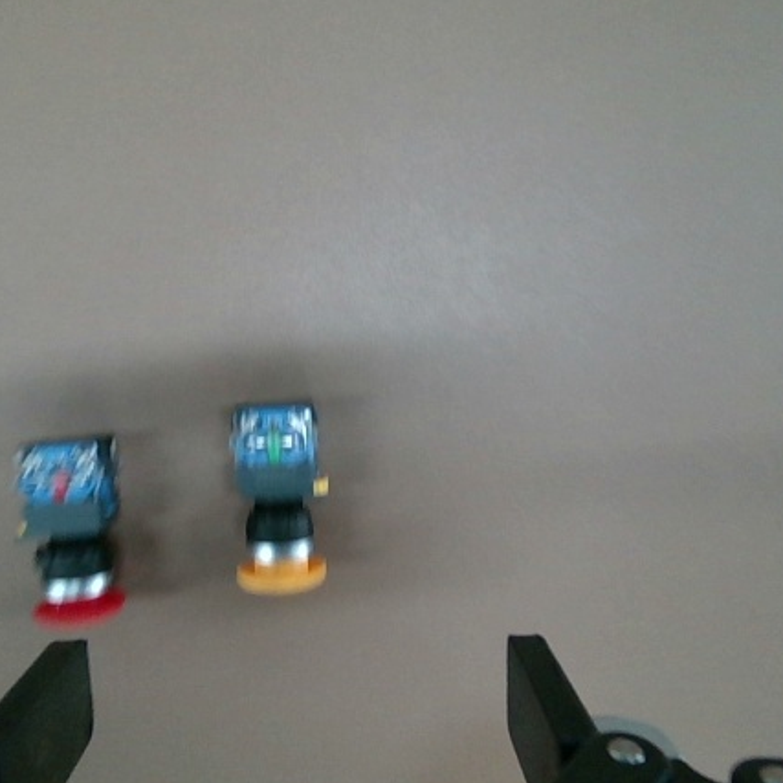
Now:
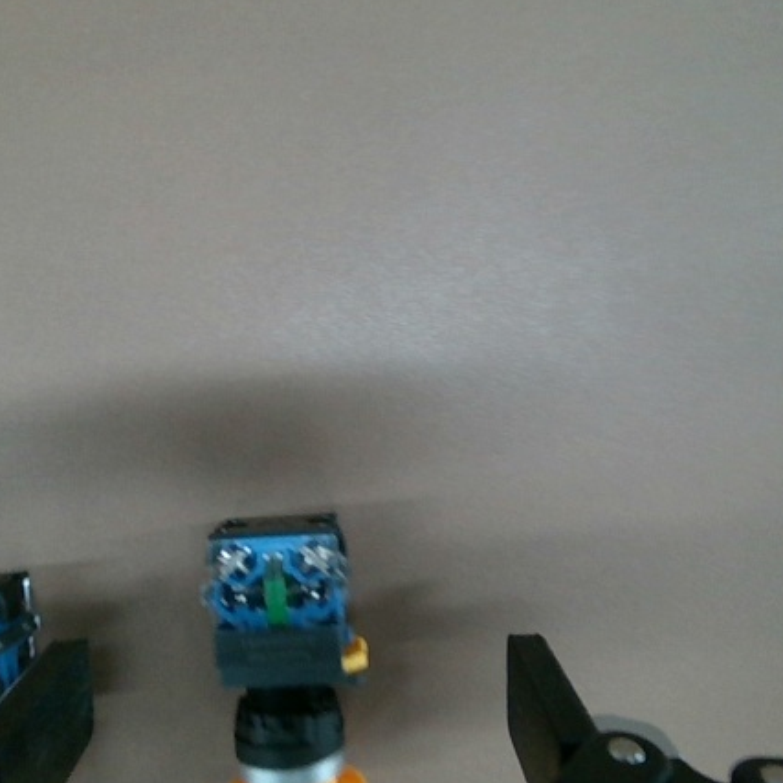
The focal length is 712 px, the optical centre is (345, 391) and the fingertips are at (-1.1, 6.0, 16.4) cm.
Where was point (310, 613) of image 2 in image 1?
[294, 455]
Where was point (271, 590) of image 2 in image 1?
[271, 442]
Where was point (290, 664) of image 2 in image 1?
[281, 485]
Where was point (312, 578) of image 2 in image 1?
[296, 435]
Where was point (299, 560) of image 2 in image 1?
[288, 424]
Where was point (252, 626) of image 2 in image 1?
[258, 463]
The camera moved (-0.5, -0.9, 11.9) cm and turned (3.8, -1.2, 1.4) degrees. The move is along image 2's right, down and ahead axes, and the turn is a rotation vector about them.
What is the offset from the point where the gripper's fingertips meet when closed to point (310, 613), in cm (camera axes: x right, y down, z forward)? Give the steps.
Same point in image 1: (294, 455)
Lens distortion: small
Without the rotation = (294, 455) rotated by (-3.8, 1.2, -1.4) degrees = (311, 504)
Shift in y = 504 - 613 = -109 px
Pixels from centre = 504 - 391 = 113 px
Depth = (focal length · move down - pixels from centre · move ahead) / shift = (712 · (-0.9) - 113 · 11.9) / (-109) = (-640.8 - 1344.7) / (-109) = -1985.5 / (-109) = 18.2 cm
Right of the camera = (x - centre x) · depth / focal length = (310 - 345) · 18.2 / 712 = -0.9 cm
Down from the camera = (y - centre y) · depth / focal length = (613 - 391) · 18.2 / 712 = 5.7 cm
From the fingertips = (right, down, depth) - fingertips = (-0.9, 5.7, 18.2) - (-1.1, 6.0, 16.4) = (0.2, -0.3, 1.8) cm
Is that point where the fingertips would close? no
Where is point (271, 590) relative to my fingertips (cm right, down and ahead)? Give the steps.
Same point in image 1: (271, 442)
Lens distortion: small
Without the rotation = (271, 442) rotated by (-3.8, 1.2, -1.4) degrees = (287, 491)
Shift in y = 491 - 590 = -99 px
Pixels from centre = 491 - 391 = 100 px
Depth = (focal length · move down - pixels from centre · move ahead) / shift = (712 · (-0.9) - 100 · 11.9) / (-99) = (-640.8 - 1190) / (-99) = -1830.8 / (-99) = 18.5 cm
Right of the camera = (x - centre x) · depth / focal length = (271 - 345) · 18.5 / 712 = -1.9 cm
Down from the camera = (y - centre y) · depth / focal length = (590 - 391) · 18.5 / 712 = 5.2 cm
From the fingertips = (right, down, depth) - fingertips = (-1.9, 5.2, 18.5) - (-1.1, 6.0, 16.4) = (-0.8, -0.8, 2.1) cm
Is that point where the fingertips would close? no
